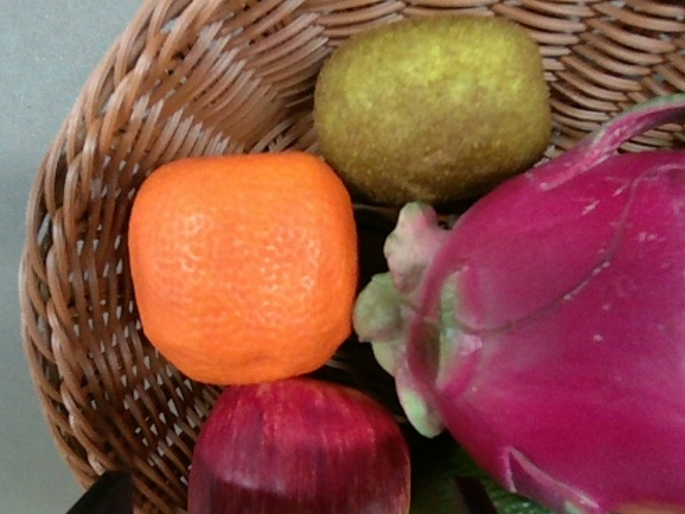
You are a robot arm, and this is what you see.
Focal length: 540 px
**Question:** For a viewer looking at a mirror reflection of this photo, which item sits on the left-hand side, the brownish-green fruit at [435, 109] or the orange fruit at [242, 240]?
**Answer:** the brownish-green fruit

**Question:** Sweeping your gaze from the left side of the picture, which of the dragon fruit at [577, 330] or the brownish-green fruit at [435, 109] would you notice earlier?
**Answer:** the brownish-green fruit

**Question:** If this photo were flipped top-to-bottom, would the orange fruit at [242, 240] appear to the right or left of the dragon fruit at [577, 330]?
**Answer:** left

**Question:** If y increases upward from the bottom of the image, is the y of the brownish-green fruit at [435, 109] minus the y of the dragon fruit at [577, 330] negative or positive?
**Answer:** positive

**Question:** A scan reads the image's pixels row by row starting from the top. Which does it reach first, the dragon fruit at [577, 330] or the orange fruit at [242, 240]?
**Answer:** the orange fruit

